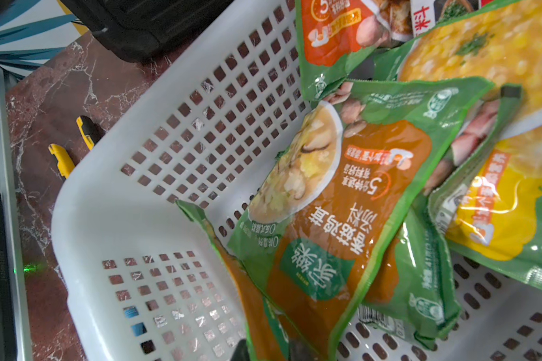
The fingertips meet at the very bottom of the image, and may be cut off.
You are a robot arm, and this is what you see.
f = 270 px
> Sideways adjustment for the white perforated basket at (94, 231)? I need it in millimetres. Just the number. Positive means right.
-109
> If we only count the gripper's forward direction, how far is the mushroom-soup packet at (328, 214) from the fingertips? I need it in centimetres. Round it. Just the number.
7
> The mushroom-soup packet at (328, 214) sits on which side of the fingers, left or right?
right
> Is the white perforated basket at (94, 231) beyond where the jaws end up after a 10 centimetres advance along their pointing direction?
no
